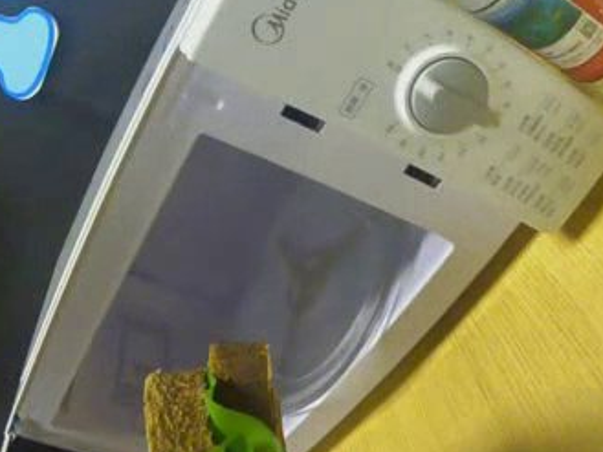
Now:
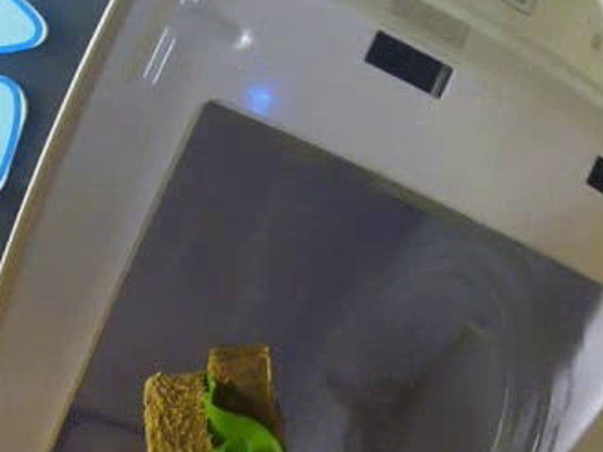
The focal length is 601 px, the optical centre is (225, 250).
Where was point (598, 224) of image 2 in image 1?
[412, 195]
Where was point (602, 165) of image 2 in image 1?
[412, 167]
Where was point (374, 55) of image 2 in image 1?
[285, 113]
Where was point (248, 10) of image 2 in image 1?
[215, 105]
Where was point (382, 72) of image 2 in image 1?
[289, 120]
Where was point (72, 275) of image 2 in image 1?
[129, 218]
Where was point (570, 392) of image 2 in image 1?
[395, 283]
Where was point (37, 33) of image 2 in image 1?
out of view
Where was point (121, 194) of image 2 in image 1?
[153, 184]
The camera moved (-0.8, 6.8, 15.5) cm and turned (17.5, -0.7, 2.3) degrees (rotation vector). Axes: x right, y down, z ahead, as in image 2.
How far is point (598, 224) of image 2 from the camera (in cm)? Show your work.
Match in image 1: (412, 195)
Lens distortion: too large to triangulate
Estimated depth ~ 14.1 cm
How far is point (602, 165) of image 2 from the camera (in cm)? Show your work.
Match in image 1: (412, 167)
Lens distortion: too large to triangulate
Estimated depth ~ 13.3 cm
